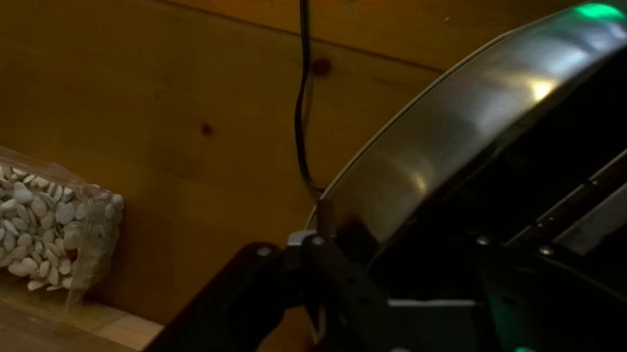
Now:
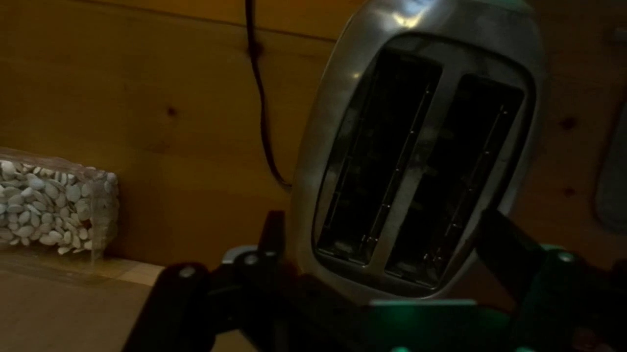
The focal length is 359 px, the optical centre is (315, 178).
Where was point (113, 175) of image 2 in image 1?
[120, 197]
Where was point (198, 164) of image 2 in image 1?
[226, 197]
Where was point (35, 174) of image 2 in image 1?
[25, 183]
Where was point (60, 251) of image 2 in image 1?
[30, 286]
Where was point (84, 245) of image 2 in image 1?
[63, 282]
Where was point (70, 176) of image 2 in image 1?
[67, 191]
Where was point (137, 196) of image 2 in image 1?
[143, 228]
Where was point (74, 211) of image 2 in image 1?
[61, 236]
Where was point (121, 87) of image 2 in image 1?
[152, 94]
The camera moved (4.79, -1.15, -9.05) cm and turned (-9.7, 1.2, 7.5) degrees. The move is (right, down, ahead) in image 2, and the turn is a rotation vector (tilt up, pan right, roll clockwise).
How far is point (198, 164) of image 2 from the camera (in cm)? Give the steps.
In image 1: (226, 197)
Lens distortion: small
Without the rotation = (226, 197) rotated by (9.7, -1.2, -7.5) degrees = (217, 148)
Disparity in x = 217 − 198 = 19 px
Pixels from centre = 217 − 315 = -98 px
Depth = (focal length × move right − pixels from centre × move ahead) ÷ disparity = (359 × 4.79 − (-98) × (-9.05)) ÷ 19 = (1719.61 − 886.9) ÷ 19 = 832.71 ÷ 19 = 43.8 cm
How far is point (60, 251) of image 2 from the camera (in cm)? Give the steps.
In image 1: (30, 286)
Lens distortion: small
Without the rotation = (30, 286) rotated by (9.7, -1.2, -7.5) degrees = (43, 259)
Disparity in x = 43 − 60 = -17 px
Pixels from centre = 43 − 315 = -272 px
Depth = (focal length × move right − pixels from centre × move ahead) ÷ disparity = (359 × 4.79 − (-272) × (-9.05)) ÷ (-17) = (1719.61 − 2461.6) ÷ (-17) = -741.99 ÷ (-17) = 43.6 cm
